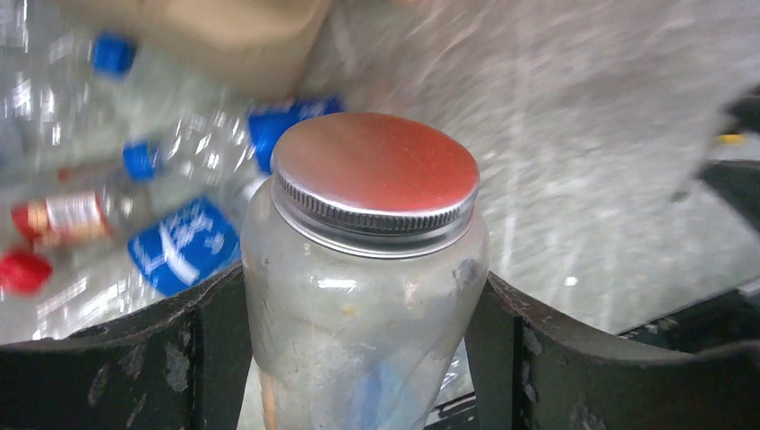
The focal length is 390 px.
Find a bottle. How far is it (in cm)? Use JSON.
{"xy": [217, 145], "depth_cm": 29.8}
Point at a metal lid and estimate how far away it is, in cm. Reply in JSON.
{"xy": [375, 184], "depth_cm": 8.6}
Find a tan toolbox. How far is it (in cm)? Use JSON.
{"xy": [244, 39], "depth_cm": 17.2}
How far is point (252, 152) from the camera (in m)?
0.296
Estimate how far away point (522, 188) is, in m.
0.403
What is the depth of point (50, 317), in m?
0.312
